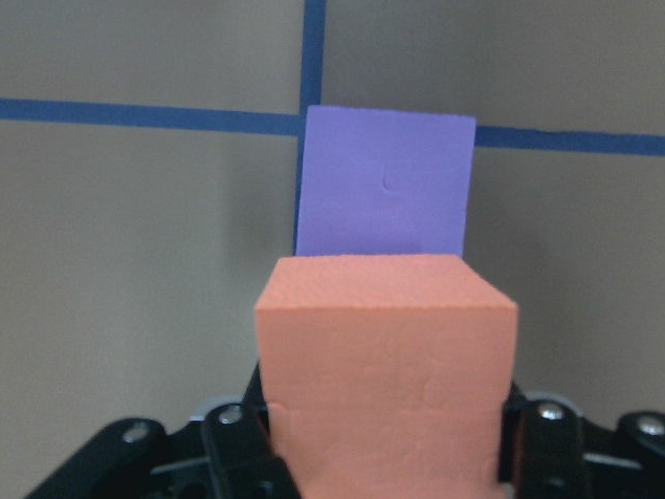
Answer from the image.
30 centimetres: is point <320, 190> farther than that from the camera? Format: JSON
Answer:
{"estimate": false}
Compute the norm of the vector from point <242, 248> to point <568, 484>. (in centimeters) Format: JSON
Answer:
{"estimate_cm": 16.6}
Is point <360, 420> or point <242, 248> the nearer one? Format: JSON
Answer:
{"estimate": "point <360, 420>"}
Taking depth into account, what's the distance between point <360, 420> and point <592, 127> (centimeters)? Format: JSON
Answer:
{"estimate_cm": 18.0}
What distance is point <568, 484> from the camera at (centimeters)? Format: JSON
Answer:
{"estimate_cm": 8.2}
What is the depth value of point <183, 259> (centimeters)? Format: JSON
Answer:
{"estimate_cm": 22.1}
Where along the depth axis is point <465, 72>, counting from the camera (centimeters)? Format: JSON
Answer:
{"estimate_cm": 21.6}
